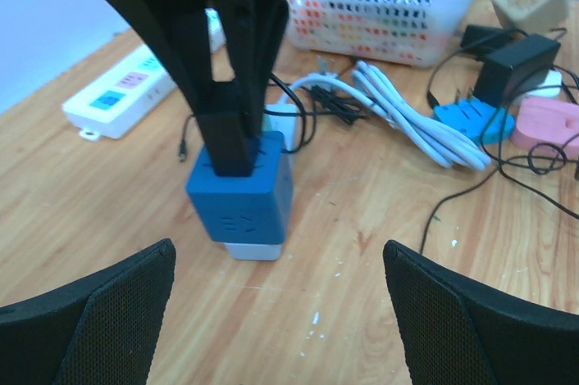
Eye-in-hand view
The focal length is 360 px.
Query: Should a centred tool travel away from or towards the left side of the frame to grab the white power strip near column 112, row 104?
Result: Towards
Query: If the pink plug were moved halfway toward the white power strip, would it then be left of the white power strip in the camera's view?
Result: No
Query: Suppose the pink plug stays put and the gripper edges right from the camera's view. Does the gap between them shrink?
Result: Yes
